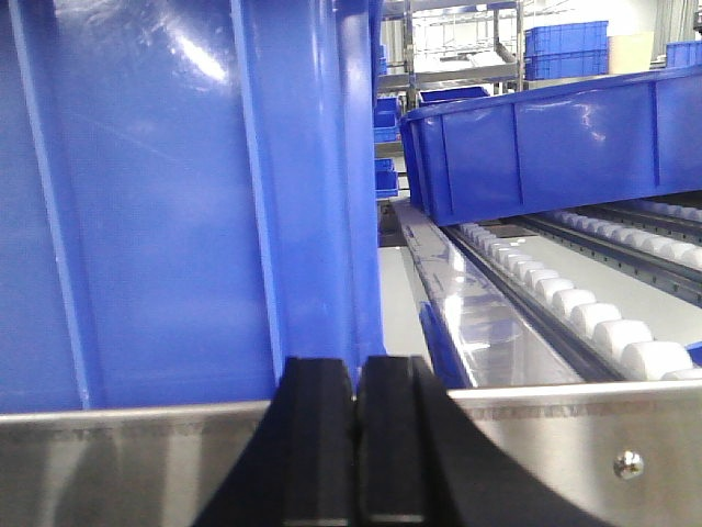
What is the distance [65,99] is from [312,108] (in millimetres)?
74

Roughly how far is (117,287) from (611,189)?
711 mm

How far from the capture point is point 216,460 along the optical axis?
0.169 meters

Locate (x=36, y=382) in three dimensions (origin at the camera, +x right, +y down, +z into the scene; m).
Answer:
(-0.103, 0.045, 0.181)

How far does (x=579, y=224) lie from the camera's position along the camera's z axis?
27.48 inches

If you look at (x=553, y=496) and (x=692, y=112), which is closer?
(x=553, y=496)

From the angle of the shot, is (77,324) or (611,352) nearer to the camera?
(77,324)

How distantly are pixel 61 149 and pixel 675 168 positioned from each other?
2.527 ft

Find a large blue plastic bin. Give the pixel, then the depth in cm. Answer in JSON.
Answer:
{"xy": [166, 198], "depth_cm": 17.0}

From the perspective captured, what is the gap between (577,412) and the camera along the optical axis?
0.549 ft

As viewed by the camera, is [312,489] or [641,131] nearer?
[312,489]

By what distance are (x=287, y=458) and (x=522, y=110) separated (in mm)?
719

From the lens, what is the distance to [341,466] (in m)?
0.079

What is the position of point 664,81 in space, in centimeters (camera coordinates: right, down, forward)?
(40.5, -21.2, 70.7)

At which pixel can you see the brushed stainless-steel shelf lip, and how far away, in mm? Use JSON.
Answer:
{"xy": [572, 444], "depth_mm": 167}

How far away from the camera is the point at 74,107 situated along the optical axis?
0.541ft

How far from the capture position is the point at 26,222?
0.560ft

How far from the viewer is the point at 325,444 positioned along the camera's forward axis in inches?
3.31

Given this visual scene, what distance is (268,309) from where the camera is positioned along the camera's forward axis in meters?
0.171
